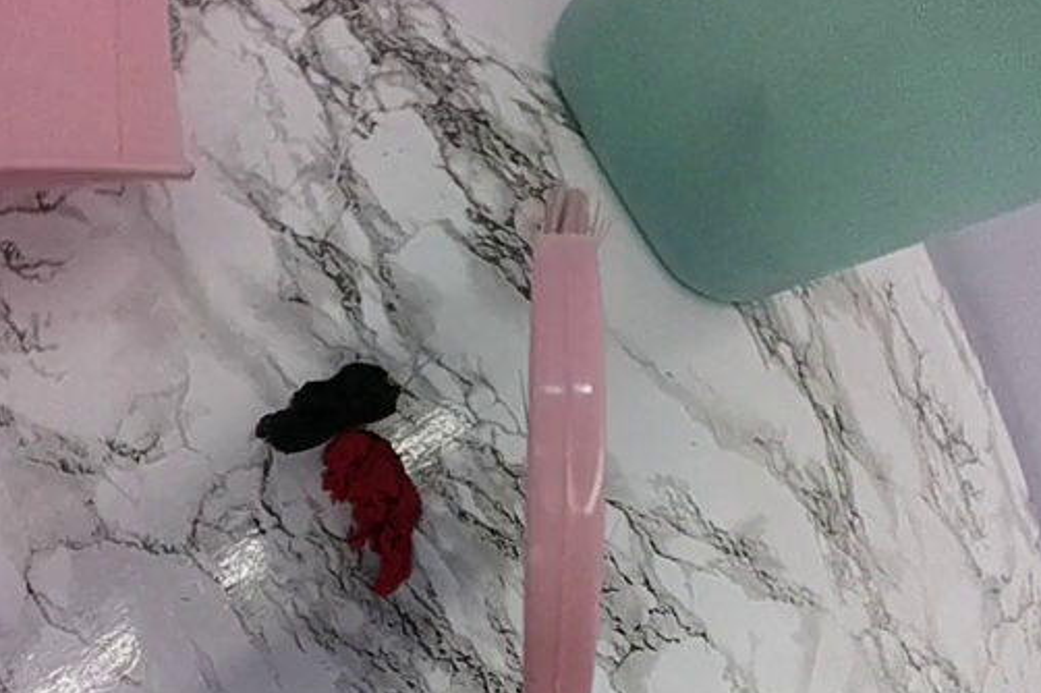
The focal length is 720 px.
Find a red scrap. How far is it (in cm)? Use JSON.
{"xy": [366, 474], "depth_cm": 25.4}
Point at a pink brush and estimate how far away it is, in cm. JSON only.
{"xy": [567, 399], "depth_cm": 8.7}
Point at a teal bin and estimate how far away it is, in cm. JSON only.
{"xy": [793, 115], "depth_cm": 22.2}
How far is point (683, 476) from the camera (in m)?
0.32
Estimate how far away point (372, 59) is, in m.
0.28
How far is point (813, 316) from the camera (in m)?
0.38
